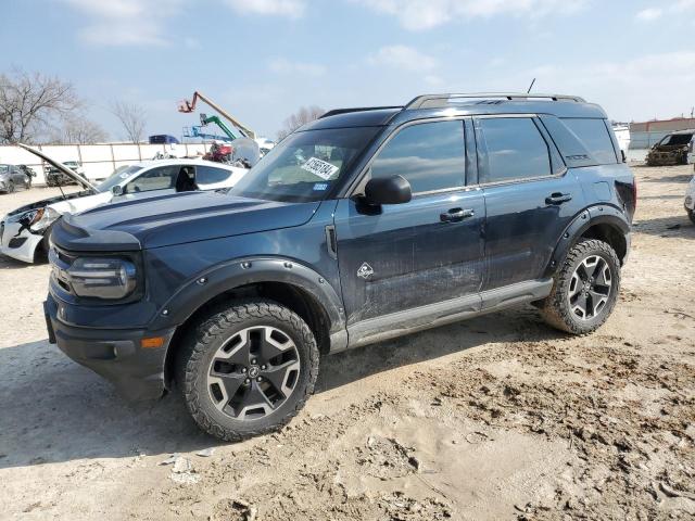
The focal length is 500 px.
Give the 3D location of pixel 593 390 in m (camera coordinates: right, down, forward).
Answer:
(1.71, 0.90, 3.49)

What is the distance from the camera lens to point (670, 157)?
2411 cm

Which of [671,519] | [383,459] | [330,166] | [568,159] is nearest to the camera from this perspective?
[671,519]

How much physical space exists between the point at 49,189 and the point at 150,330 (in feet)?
108

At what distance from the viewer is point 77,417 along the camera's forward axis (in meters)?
3.39

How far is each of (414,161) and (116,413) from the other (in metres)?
2.69

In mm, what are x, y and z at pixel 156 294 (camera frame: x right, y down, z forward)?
(-1030, 185, 2705)

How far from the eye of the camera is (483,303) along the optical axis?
3809mm

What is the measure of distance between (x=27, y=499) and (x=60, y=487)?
149 millimetres

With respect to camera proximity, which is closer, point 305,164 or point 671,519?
point 671,519

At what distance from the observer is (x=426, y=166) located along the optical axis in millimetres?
3531

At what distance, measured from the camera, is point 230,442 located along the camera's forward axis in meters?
3.02

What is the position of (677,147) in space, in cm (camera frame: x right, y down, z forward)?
(1570, -540, 2384)

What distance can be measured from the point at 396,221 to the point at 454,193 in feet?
1.85

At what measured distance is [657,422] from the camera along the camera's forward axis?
3.05m

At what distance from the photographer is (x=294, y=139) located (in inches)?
160

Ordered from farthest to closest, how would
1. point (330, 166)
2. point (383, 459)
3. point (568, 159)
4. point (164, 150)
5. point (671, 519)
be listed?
point (164, 150) > point (568, 159) > point (330, 166) > point (383, 459) > point (671, 519)

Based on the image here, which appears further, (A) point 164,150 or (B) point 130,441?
(A) point 164,150

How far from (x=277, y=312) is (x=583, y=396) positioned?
2.16 m

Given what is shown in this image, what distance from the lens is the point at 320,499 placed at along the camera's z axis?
99.3 inches

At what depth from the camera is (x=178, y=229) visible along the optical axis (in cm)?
279

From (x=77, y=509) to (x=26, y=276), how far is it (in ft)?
19.8

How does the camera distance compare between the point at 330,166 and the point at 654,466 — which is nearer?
the point at 654,466
